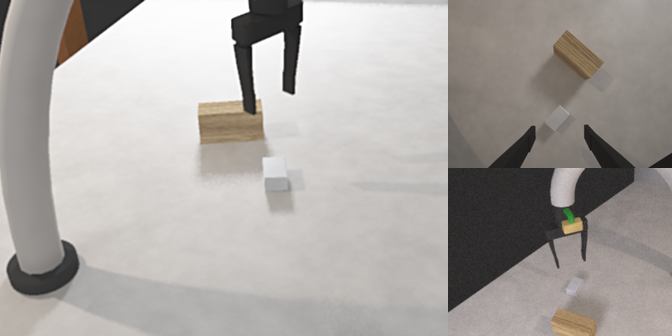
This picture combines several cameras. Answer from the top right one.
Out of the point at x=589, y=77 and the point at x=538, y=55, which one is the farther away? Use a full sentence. Of the point at x=589, y=77 and the point at x=538, y=55, the camera is farther from the point at x=538, y=55.
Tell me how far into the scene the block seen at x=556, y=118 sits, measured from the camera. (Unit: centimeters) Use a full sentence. Measured from the camera, the block seen at x=556, y=118 is 25.5 centimeters away.
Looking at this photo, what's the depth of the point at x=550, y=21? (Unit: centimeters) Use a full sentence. The estimated depth of the point at x=550, y=21 from the camera is 29.2 centimeters.
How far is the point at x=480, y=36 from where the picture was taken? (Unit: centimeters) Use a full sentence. The camera is separated from the point at x=480, y=36 by 28.7 centimeters.
